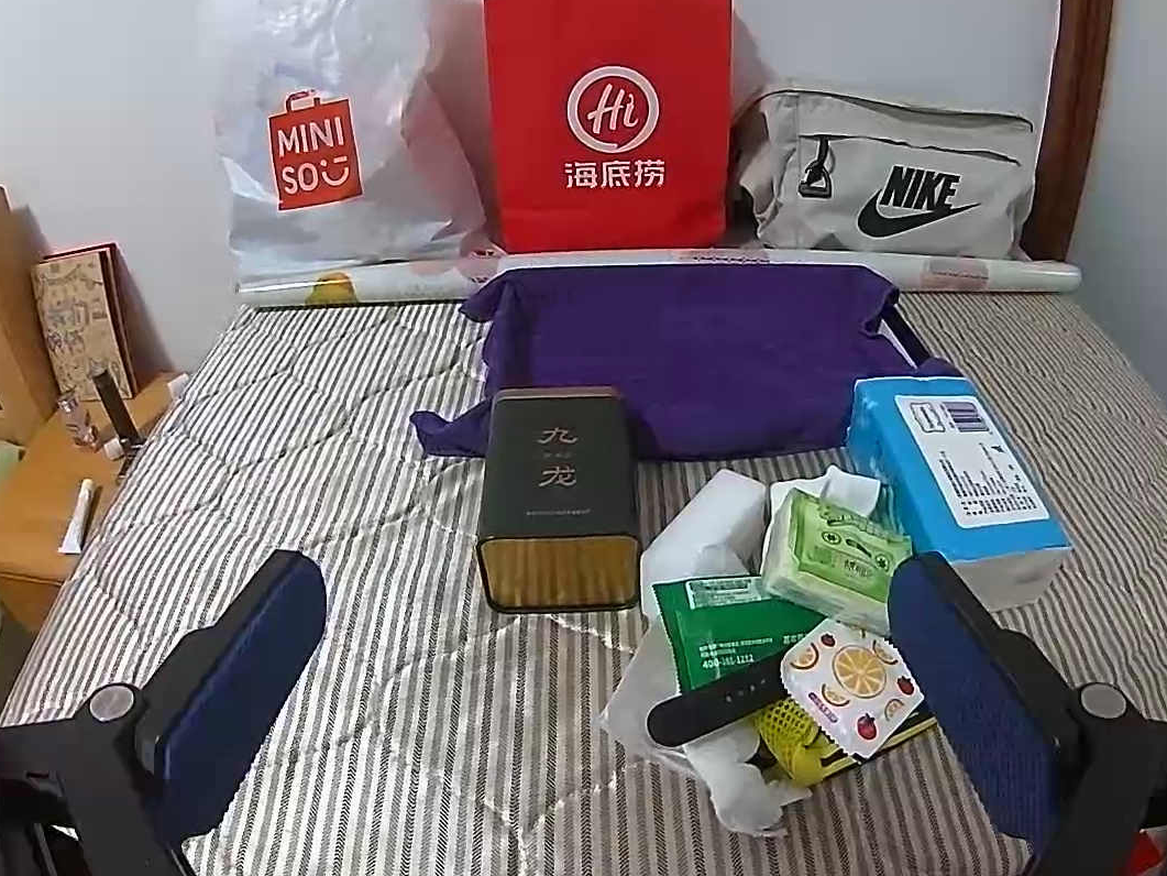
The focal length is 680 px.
Not the length, the width: how wide is the rigid dark tin? No need to be exact.
=> 78 mm
Distance from camera: which is greater, the white plastic bag at (x=334, y=116) or the striped mattress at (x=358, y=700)?
=> The white plastic bag
Is the red paper bag at (x=608, y=116) or the rigid dark tin the nearer one?
=> The rigid dark tin
